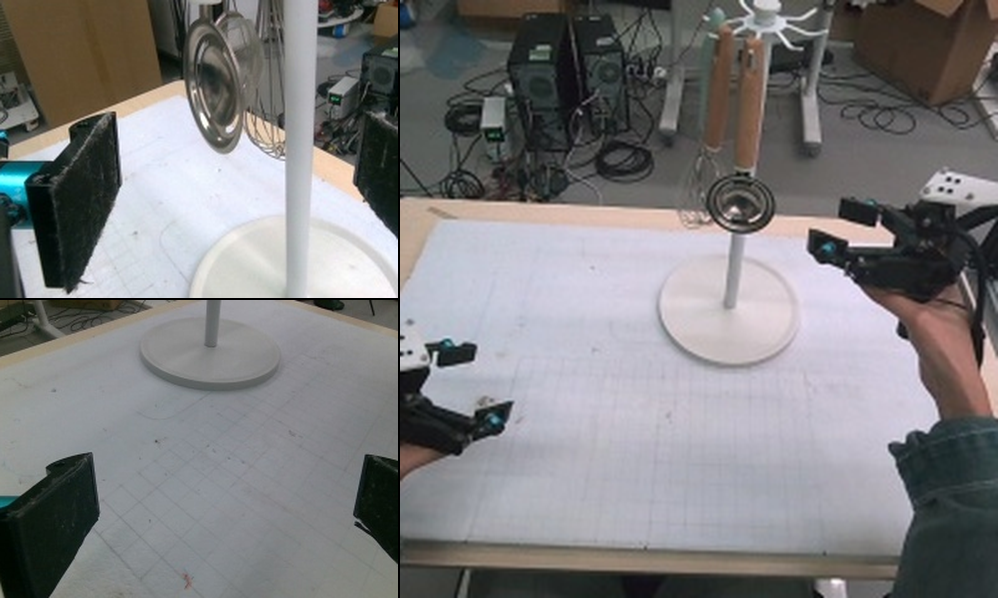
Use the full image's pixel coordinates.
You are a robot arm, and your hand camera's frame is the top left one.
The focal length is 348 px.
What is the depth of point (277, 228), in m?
0.400
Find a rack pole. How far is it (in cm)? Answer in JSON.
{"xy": [299, 114], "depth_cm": 22.3}
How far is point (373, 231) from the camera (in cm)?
39.3
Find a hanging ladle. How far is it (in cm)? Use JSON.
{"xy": [220, 82], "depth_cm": 18.8}
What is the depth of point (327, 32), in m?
2.799
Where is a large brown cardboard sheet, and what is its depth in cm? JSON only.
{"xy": [75, 26], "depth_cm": 183.9}
